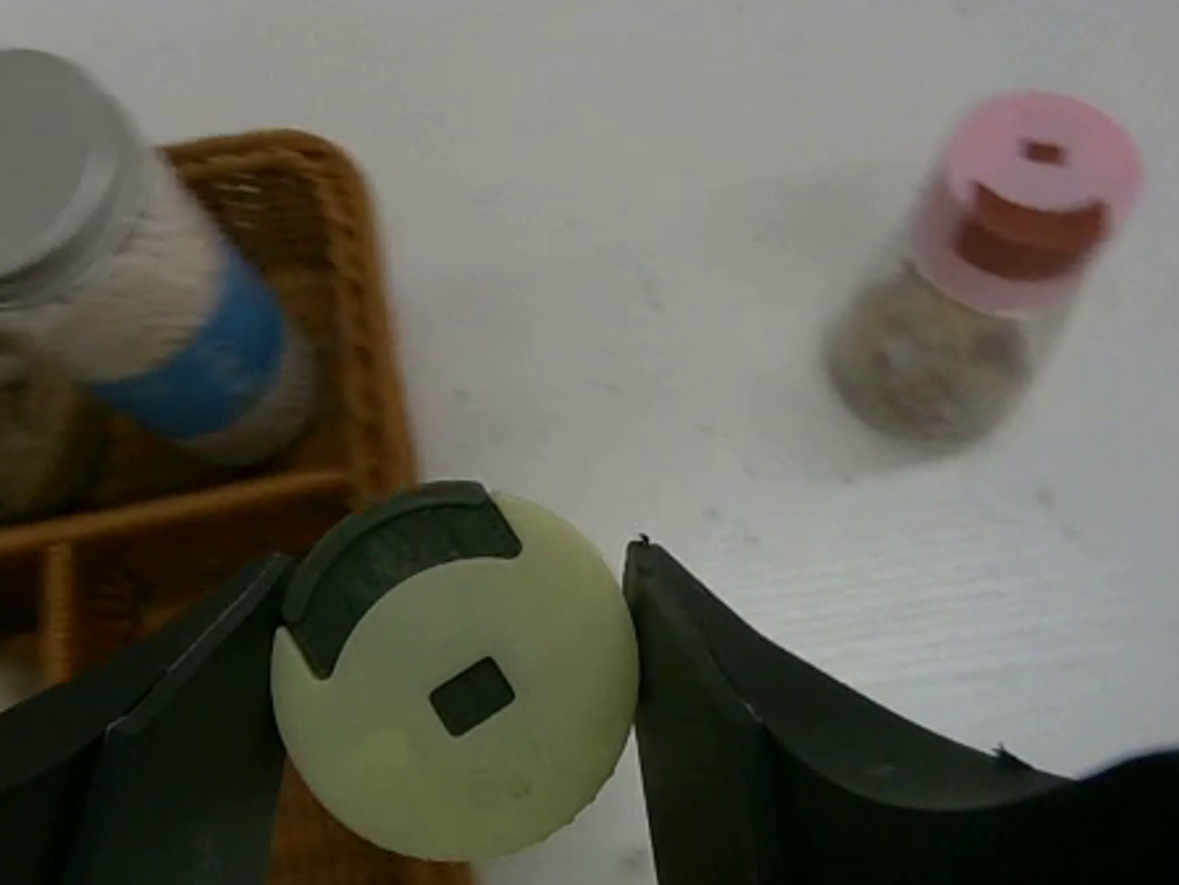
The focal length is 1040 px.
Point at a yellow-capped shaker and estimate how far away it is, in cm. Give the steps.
Pixel: (458, 673)
Edges: (454, 484), (454, 860)
Size in the image = 860 - 484 = 376 px
Actual size ≈ 4.5 cm
Depth = focal length * actual size / size in the image = 1040 * 4.5 / 376 = 12.4 cm
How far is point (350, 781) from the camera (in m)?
0.123
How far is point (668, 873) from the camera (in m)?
0.109
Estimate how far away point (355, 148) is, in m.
0.408
